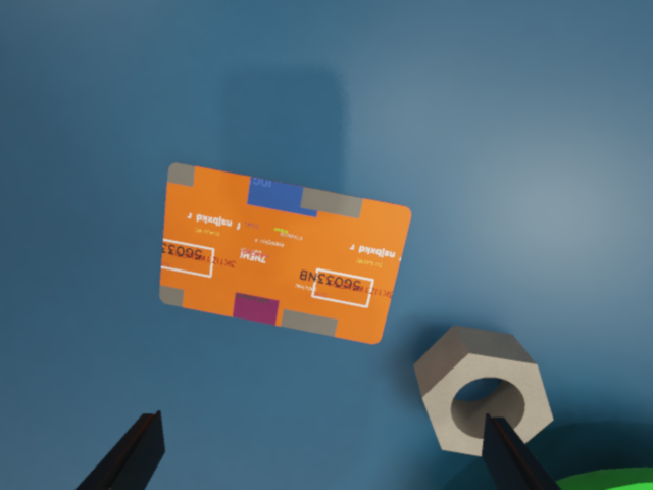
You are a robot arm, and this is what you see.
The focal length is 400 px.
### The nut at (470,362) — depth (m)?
The nut at (470,362) sits about 0.130 m away.

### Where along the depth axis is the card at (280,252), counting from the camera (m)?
That's 0.144 m.

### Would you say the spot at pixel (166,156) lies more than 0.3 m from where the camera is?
Nope.

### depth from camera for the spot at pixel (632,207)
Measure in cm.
13.4 cm, roughly.

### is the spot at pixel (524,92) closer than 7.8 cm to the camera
Nope.

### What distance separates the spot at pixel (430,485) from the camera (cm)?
Looks like 16.9 cm.

